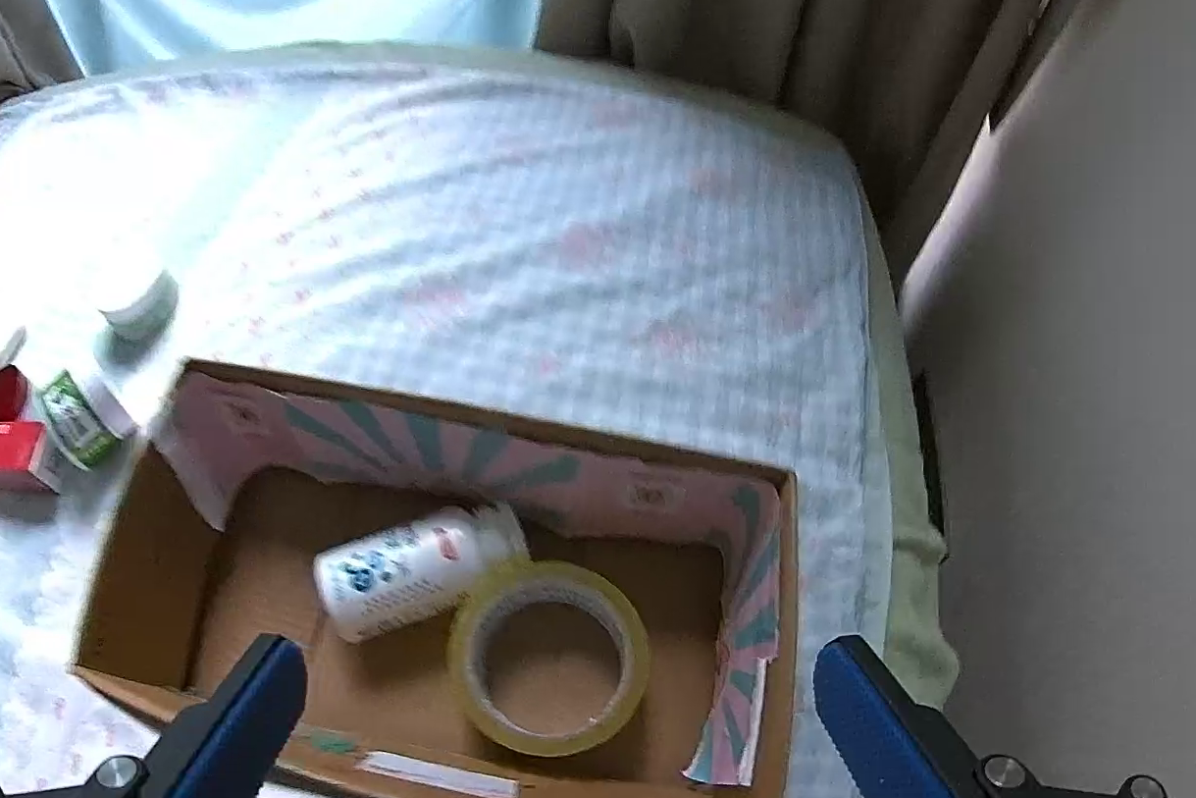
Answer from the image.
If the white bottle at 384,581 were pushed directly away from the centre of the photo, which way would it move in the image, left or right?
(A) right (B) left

(B) left

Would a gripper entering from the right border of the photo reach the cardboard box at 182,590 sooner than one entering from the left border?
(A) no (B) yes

(A) no

